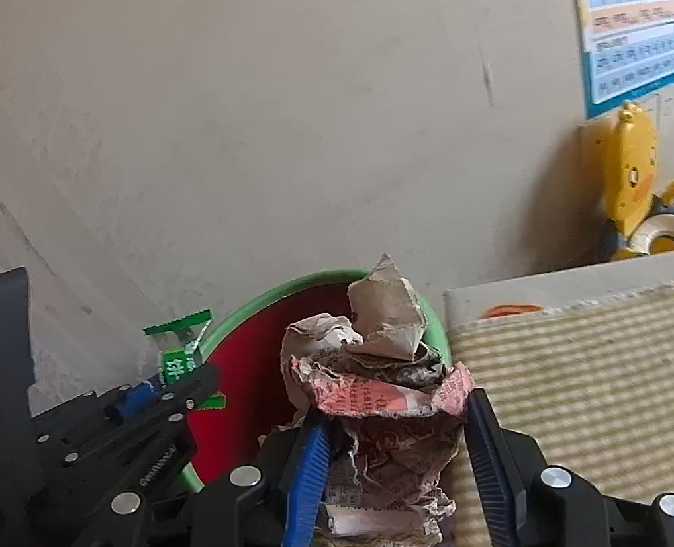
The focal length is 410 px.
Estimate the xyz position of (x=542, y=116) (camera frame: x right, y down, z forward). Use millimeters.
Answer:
(299, -243, 524)

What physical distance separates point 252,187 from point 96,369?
34.7 cm

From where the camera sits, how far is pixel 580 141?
575 millimetres

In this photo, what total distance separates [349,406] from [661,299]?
0.973ft

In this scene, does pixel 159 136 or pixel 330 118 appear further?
pixel 330 118

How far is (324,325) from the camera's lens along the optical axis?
0.126 metres

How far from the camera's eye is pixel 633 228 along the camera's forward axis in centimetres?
61.7

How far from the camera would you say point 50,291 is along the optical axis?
0.419 meters

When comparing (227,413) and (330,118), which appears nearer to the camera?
(227,413)

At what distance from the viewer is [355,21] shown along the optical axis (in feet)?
1.234

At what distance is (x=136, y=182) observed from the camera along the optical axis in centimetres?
39.8

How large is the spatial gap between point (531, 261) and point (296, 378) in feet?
2.294

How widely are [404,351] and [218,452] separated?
12.41 inches

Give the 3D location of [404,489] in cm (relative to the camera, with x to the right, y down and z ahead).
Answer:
(1.8, 6.3, 10.6)

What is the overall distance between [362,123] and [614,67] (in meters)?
0.463

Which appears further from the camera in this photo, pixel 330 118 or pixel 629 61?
pixel 629 61

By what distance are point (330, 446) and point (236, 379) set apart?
32.1cm

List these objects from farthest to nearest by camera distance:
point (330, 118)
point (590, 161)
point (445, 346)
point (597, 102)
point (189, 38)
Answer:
point (590, 161) > point (597, 102) > point (330, 118) > point (189, 38) > point (445, 346)

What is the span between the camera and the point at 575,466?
20.5 centimetres

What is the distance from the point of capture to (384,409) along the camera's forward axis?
0.330 feet

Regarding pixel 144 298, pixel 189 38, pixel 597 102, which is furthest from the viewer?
pixel 597 102

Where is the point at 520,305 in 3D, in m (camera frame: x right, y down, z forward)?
(0.148, 0.025, 0.307)

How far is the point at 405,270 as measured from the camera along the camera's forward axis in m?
0.604
